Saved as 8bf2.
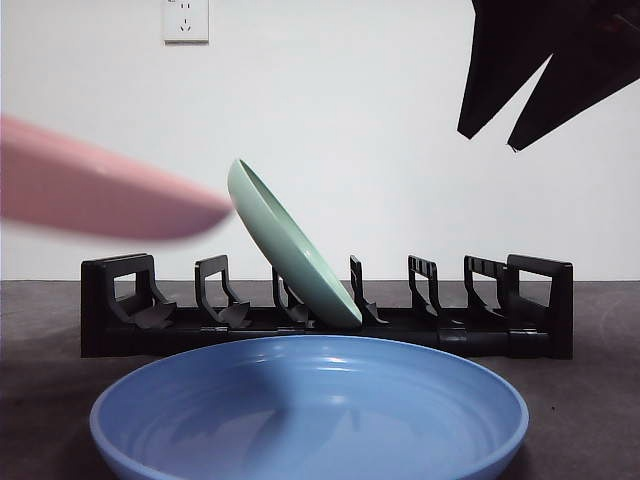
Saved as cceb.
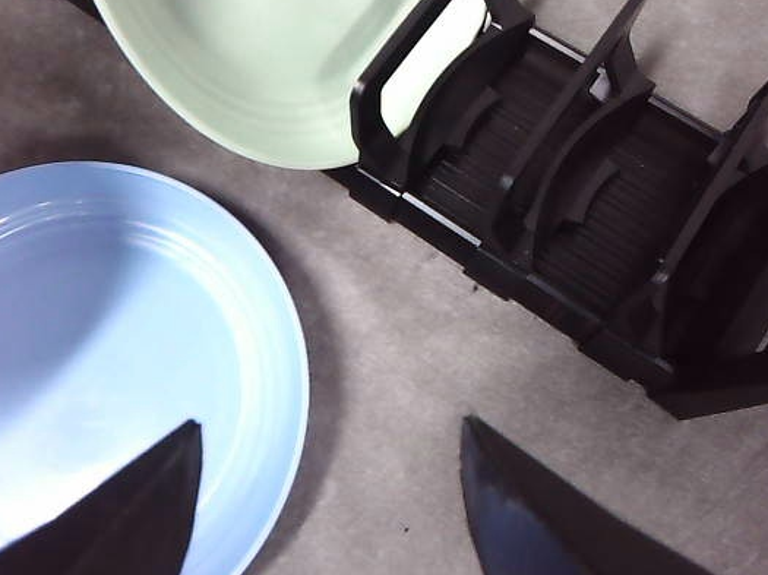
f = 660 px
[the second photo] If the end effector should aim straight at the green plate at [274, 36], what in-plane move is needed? Left by 2.2 cm, up by 6.8 cm
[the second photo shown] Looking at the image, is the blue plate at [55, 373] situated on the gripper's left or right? Left
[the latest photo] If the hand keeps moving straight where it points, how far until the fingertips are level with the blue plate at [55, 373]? 14.3 cm
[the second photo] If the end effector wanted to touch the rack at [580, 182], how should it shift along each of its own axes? Right by 11.0 cm, up by 0.8 cm, forward by 18.1 cm
